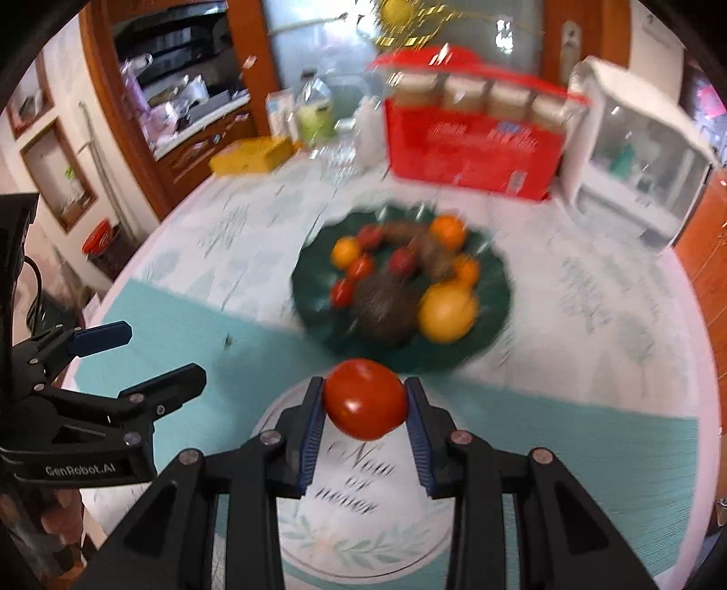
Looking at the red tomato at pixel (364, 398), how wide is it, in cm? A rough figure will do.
3 centimeters
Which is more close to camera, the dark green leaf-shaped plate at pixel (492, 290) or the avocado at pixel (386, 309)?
The avocado
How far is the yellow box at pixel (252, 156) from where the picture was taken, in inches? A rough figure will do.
19 inches
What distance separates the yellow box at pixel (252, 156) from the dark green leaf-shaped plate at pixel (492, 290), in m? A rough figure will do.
0.52 meters
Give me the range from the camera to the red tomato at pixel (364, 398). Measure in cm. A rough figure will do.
10 centimeters
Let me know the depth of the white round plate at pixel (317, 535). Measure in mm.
176 millimeters
